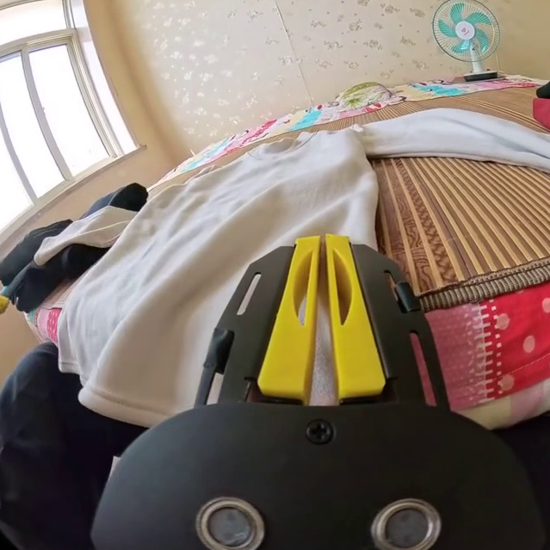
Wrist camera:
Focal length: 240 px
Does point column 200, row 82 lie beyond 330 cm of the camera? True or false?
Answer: false
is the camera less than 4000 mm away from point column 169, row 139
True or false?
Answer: true
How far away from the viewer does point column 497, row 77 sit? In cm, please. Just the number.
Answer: 62
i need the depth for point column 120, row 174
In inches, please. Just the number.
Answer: 64
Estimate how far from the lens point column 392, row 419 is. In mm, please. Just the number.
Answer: 47
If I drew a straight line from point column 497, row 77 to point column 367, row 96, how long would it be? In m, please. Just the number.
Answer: 0.80
